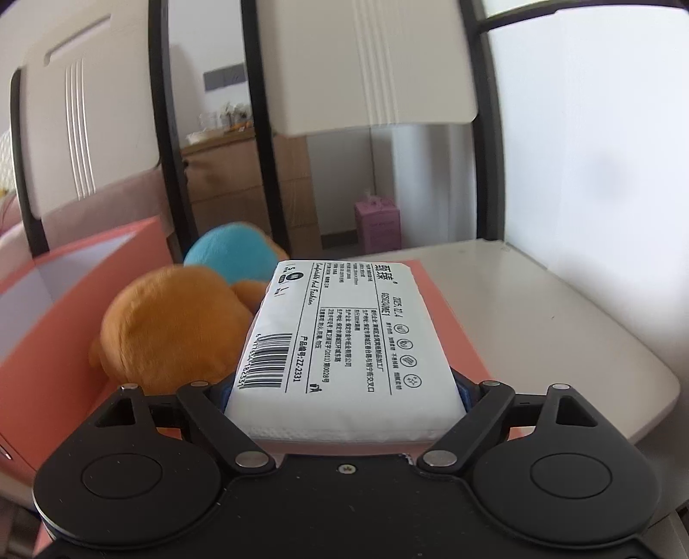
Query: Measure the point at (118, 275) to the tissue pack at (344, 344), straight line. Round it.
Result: 26 cm.
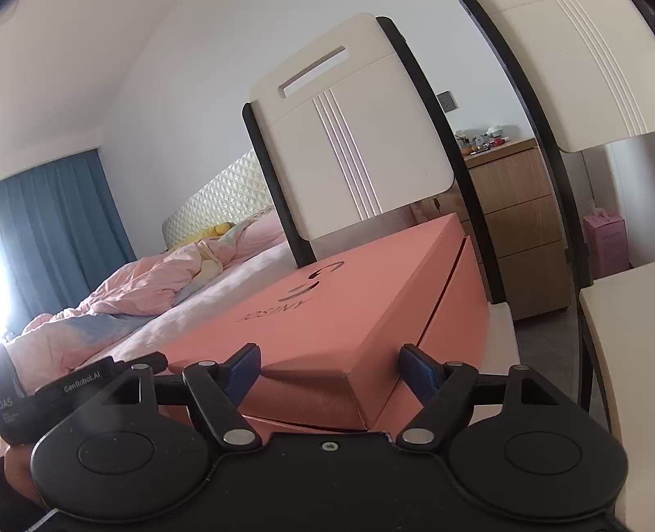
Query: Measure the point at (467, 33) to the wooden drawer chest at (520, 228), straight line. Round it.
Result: 85 cm.
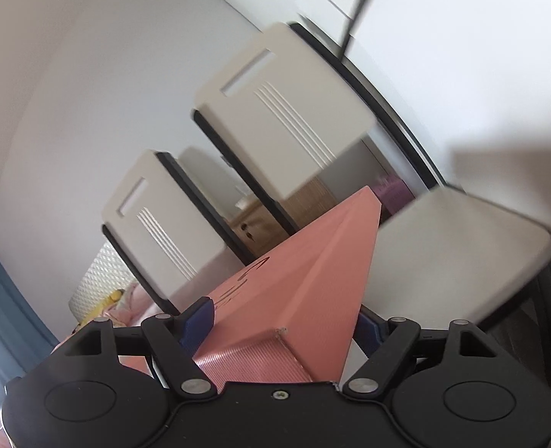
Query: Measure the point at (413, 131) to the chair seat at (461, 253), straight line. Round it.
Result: 29 cm.
